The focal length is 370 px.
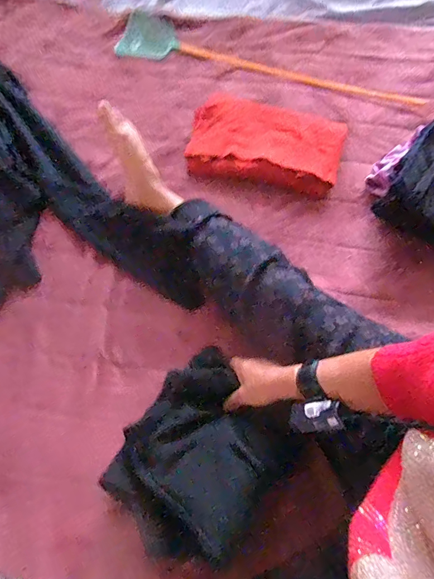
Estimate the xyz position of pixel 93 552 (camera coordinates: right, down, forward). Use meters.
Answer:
(-0.186, 0.397, 0.541)

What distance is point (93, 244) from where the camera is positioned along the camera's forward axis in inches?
29.62

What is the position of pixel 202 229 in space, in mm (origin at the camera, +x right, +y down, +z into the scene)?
(-26, -105, 675)

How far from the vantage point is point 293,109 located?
2.800 feet

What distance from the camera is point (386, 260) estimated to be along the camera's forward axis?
2.267 ft

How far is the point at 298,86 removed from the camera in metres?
0.867

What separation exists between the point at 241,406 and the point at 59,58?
3.129 ft

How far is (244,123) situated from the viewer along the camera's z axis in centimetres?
83.1

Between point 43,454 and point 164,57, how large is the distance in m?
0.915

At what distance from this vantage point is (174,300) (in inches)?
26.71

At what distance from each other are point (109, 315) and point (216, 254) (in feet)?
0.773

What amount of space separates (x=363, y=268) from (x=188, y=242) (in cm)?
33.5

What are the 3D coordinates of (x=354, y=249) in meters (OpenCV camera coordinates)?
(0.267, -0.077, 0.716)

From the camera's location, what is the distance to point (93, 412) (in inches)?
24.96

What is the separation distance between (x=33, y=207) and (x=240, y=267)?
464 millimetres

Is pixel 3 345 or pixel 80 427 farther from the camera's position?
pixel 3 345

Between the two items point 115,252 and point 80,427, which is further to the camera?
point 115,252

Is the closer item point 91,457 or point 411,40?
point 91,457

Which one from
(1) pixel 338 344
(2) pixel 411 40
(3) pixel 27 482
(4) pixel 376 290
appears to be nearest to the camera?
(1) pixel 338 344

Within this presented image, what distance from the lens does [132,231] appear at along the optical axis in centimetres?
73.1

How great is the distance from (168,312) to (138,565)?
0.398 metres

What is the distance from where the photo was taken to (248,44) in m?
0.948

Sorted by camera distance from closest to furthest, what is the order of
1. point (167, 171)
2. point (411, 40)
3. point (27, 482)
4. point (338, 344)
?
1. point (338, 344)
2. point (27, 482)
3. point (167, 171)
4. point (411, 40)
